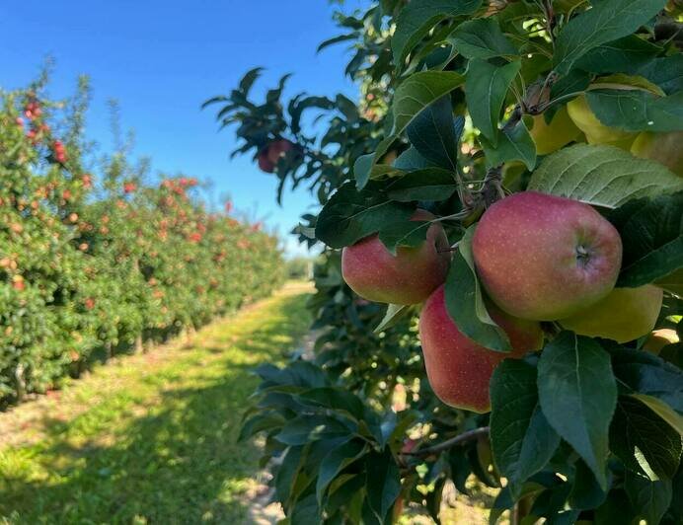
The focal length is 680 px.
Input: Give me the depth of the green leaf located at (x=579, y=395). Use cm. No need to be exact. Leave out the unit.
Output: 32
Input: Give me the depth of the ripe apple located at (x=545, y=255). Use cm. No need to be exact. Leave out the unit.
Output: 36
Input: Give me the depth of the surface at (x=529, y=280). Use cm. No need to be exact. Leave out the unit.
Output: 36
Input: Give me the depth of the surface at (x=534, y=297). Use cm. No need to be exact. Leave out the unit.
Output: 36
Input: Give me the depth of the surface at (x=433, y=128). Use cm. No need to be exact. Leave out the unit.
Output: 44
